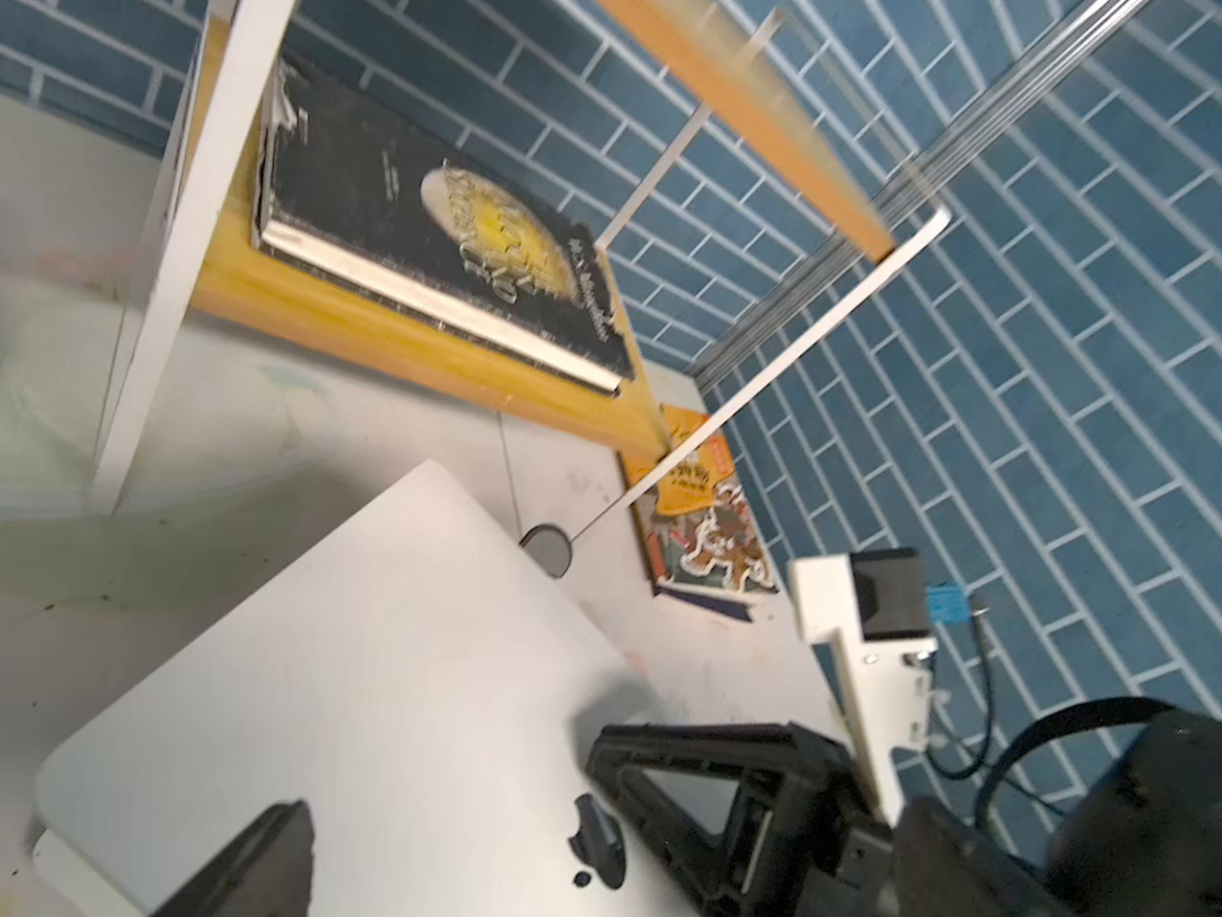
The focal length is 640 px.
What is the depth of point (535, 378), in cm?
36.3
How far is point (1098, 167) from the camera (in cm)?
67.2
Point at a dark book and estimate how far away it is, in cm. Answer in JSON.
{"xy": [383, 214], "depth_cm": 31.4}
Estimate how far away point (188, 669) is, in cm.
20.8
